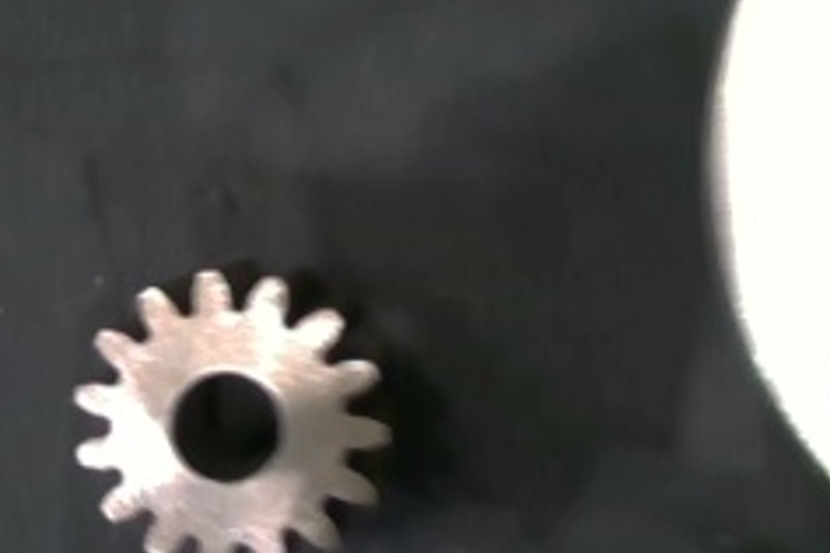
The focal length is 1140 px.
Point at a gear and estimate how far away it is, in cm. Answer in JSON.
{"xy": [246, 344], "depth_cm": 15.0}
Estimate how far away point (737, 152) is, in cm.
15.5
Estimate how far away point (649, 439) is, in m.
0.170
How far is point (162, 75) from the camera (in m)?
0.167
